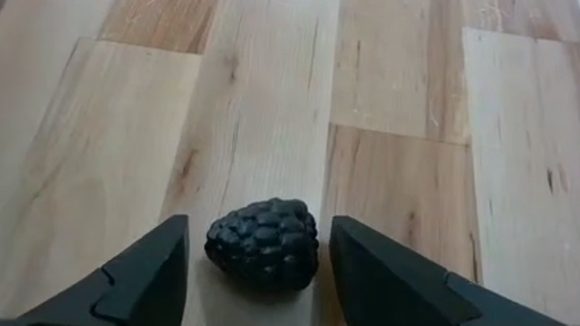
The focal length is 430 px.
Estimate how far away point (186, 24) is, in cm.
14.9
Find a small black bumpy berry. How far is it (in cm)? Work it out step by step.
Location: (264, 246)
Opposite edges: (204, 245), (318, 245)
Size in the image = 318 - 204 = 114 px
Actual size ≈ 2.8 cm
Distance = focal length × actual size / size in the image = 430 × 2.8 / 114 = 10.6 cm
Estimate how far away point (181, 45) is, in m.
0.145
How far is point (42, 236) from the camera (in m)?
0.114
